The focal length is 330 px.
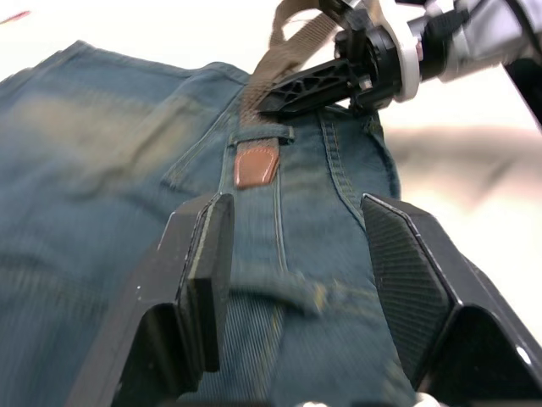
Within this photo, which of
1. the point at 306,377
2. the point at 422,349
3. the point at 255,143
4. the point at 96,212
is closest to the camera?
the point at 422,349

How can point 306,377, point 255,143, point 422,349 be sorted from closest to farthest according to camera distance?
1. point 422,349
2. point 306,377
3. point 255,143

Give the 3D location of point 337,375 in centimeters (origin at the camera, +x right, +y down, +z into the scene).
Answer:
(2.8, 6.9, 13.5)

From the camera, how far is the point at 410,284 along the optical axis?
0.068 meters

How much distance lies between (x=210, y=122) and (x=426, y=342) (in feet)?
0.776

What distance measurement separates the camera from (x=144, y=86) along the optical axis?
0.305m

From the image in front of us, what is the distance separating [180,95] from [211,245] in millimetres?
260

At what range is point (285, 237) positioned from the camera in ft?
0.608

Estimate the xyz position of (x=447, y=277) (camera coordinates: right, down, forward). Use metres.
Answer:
(0.032, 0.013, 0.058)

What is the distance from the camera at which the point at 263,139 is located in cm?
24.9

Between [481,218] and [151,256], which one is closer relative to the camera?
[151,256]

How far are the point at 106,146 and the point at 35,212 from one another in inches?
2.74

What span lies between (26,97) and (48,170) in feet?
0.368

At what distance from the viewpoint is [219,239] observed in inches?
2.71

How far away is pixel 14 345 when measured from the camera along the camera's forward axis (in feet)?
0.464

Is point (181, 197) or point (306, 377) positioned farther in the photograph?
point (181, 197)

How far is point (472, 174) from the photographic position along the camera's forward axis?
254 millimetres

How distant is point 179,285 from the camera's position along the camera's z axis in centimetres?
5.7

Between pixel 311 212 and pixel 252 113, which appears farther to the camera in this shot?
pixel 252 113

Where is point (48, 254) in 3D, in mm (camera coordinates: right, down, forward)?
(-114, 26, 173)

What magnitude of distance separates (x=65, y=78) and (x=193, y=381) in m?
0.334

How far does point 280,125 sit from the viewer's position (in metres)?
0.256

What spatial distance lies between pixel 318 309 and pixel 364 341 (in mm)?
23
